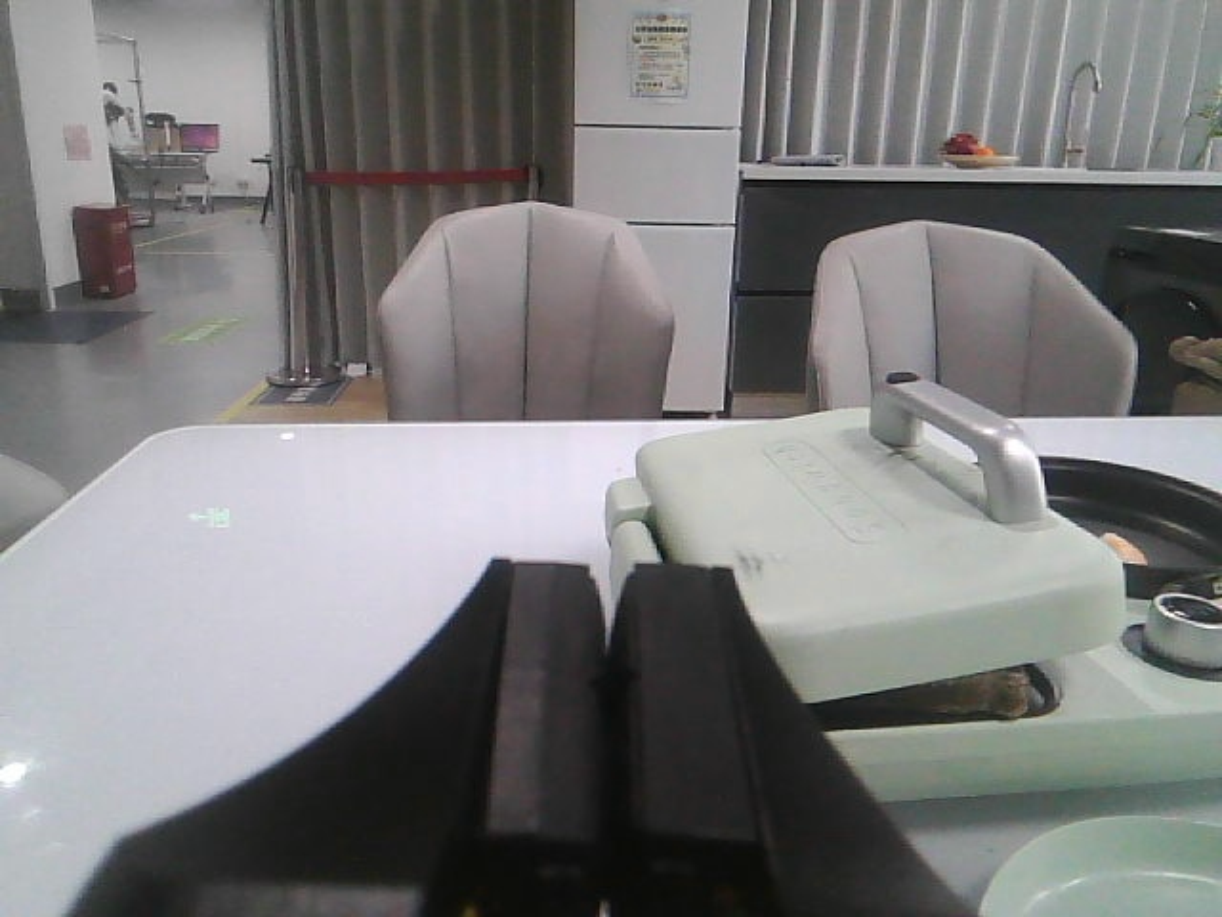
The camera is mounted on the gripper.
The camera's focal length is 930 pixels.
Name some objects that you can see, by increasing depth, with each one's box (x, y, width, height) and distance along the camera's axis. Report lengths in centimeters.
1. pale green plate: [981, 816, 241, 101], 36.0 cm
2. pale green electric grill: [607, 378, 615, 422], 40.2 cm
3. black round pan: [1041, 457, 181, 141], 56.9 cm
4. beige chair: [0, 455, 67, 95], 70.7 cm
5. beige chair: [808, 222, 328, 194], 142.0 cm
6. beige chair: [378, 203, 296, 217], 162.8 cm

